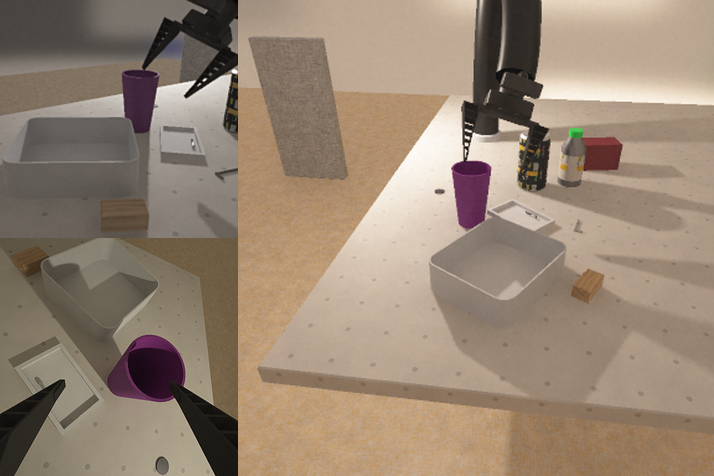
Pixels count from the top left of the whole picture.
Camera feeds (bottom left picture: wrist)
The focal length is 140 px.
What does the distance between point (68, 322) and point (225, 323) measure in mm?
2375

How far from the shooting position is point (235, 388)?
5.292ft

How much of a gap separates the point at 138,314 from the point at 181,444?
0.268 meters

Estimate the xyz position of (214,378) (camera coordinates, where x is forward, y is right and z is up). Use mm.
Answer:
(1551, 1071, -246)

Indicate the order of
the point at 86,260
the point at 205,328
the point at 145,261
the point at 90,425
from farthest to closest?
the point at 205,328 > the point at 145,261 > the point at 86,260 > the point at 90,425

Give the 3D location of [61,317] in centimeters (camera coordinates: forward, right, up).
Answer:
(24.9, -10.4, 7.1)

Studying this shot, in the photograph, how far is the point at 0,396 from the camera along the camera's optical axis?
0.186 metres

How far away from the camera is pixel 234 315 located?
209.8 cm

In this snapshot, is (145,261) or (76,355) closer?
(76,355)

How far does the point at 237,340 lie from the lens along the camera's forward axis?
1915 mm

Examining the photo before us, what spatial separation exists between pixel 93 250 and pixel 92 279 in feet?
0.177

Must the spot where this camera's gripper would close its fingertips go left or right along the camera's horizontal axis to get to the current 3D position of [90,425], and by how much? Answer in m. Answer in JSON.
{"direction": "left", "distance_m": 0.042}

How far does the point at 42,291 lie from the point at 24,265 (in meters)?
0.044

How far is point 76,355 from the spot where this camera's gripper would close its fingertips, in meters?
0.125

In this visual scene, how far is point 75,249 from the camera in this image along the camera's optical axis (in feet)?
0.800

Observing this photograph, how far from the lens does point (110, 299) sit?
29.4 cm

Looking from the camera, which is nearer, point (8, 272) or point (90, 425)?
point (90, 425)

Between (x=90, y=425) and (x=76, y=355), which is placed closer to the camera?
(x=90, y=425)

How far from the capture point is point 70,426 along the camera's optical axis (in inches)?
7.56

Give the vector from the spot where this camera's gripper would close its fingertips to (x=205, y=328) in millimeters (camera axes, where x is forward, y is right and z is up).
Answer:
(1643, 1121, 391)

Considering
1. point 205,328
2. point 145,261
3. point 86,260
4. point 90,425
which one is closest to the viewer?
point 90,425

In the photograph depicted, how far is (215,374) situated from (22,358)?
1.859 metres

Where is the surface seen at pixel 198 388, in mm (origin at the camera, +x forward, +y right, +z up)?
(298, 171, -68)

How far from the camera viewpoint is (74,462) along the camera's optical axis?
0.189 m

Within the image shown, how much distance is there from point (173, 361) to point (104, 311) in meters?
0.177

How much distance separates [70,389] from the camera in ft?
0.701
